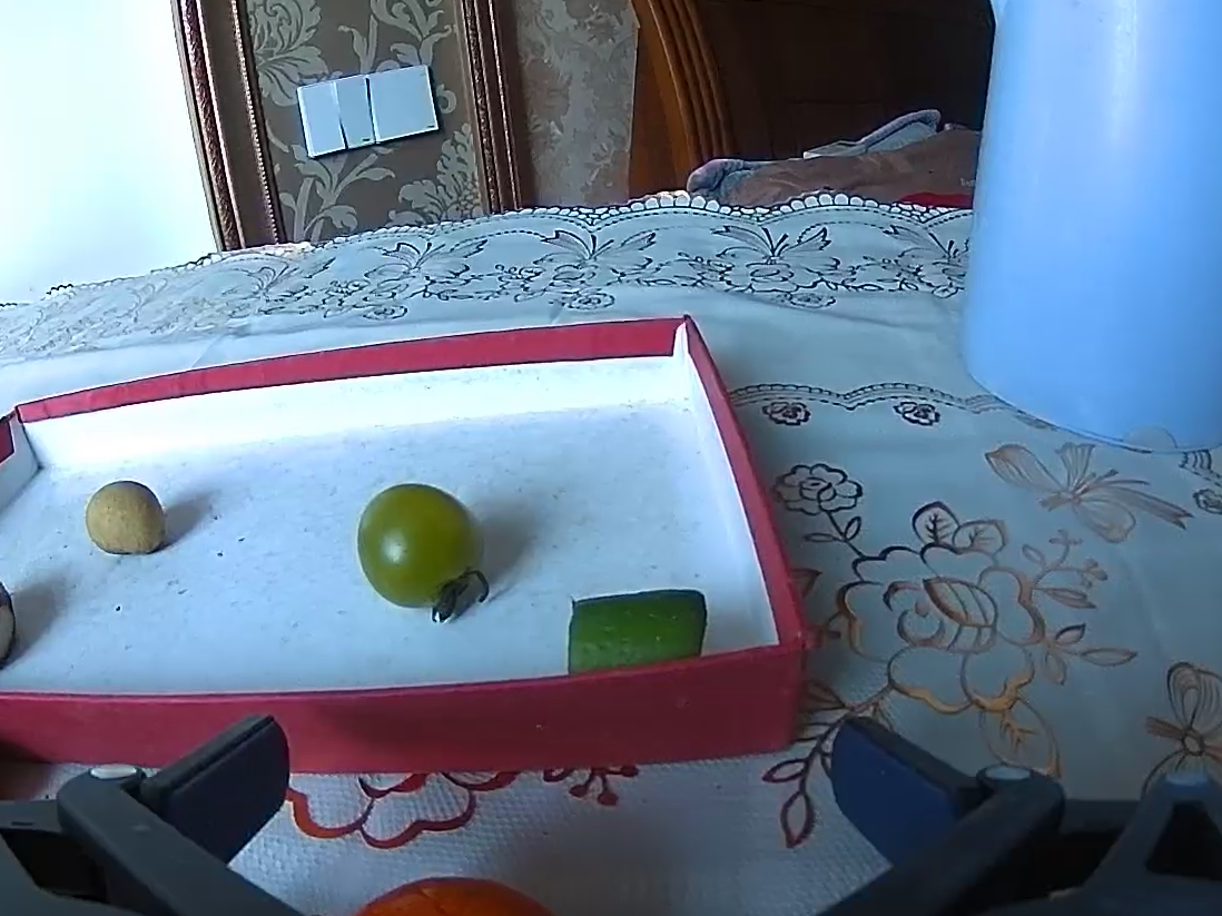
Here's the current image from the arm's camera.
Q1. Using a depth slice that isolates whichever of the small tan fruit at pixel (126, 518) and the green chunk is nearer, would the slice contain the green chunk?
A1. yes

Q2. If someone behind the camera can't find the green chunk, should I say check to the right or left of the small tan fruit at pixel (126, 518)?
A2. right

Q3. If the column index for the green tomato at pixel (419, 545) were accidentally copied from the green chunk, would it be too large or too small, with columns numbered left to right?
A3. too large

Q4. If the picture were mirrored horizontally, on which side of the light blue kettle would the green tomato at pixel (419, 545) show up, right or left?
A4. right

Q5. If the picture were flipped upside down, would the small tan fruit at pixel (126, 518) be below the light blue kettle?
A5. no

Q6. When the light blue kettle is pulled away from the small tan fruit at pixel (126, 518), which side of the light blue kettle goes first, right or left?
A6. right

